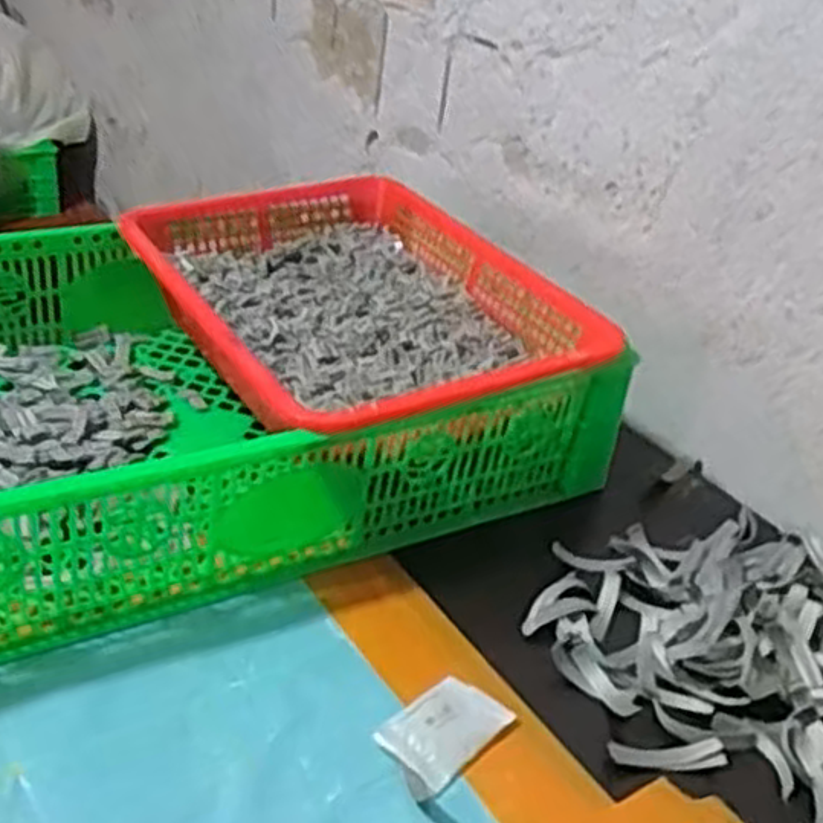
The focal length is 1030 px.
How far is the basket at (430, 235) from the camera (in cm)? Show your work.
Opposite edges: (119, 219), (624, 349)
Physical size ≈ 35.0 cm
Size in pixels = sqrt((624 - 119)^2 + (349 - 219)^2) = 521 px
Distance from the camera = focal length * physical size / size in pixels = 1030 * 35.0 / 521 = 69.2 cm
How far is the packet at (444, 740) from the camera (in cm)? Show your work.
Opposite edges: (412, 794), (506, 706)
Physical size ≈ 6.1 cm
Size in pixels = sqrt((506 - 412)^2 + (794 - 706)^2) = 129 px
Distance from the camera = focal length * physical size / size in pixels = 1030 * 6.1 / 129 = 48.7 cm
